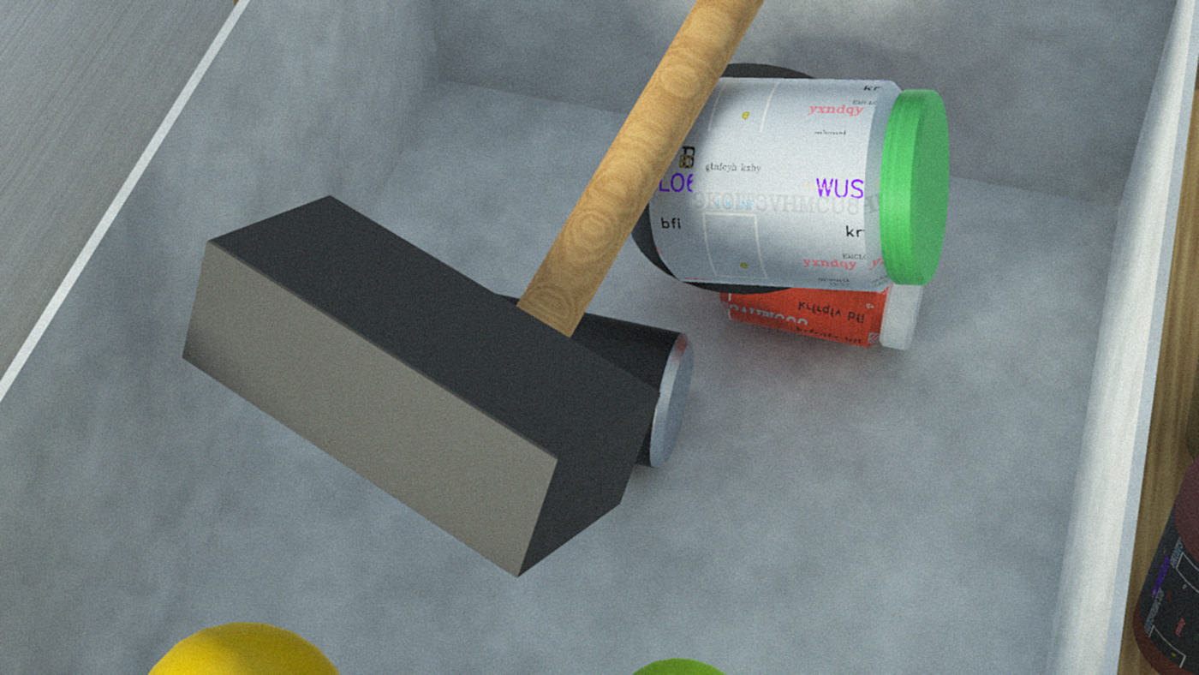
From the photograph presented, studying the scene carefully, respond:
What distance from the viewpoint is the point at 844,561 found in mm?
887

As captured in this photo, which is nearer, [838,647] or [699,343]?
[838,647]

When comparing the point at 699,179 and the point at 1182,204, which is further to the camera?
the point at 1182,204

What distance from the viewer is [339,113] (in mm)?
955

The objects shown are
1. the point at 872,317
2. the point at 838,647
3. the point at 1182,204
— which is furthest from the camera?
the point at 1182,204

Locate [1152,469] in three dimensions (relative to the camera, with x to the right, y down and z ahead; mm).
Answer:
(269, 64, 922)

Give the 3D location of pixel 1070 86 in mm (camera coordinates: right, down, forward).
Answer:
(242, -129, 977)

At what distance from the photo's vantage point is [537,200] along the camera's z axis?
1.041 m

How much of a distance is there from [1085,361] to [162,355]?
1.507 feet

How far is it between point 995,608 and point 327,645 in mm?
306

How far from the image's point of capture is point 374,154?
3.349 ft

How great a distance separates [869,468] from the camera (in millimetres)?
921

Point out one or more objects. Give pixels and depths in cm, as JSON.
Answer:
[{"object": "jar", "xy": [808, 186], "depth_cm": 77.0}]

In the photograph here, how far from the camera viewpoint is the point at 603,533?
899 millimetres

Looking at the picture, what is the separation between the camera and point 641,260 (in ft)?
3.316

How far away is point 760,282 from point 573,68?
29.8 centimetres

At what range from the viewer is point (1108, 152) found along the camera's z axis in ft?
3.290

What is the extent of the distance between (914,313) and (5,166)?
0.494 m
